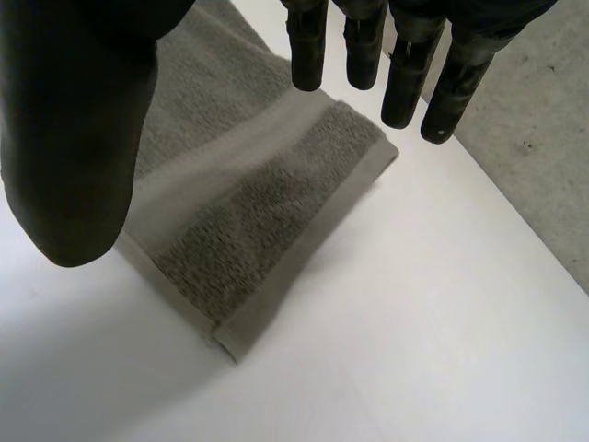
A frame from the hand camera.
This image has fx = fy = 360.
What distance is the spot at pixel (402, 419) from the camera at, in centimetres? 21.0
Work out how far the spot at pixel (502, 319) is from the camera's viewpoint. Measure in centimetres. 33.9
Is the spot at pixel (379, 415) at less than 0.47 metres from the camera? Yes
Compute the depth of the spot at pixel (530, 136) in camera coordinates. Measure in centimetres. 58.1
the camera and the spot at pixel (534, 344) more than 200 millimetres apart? Yes
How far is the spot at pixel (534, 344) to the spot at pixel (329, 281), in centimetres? 25.3
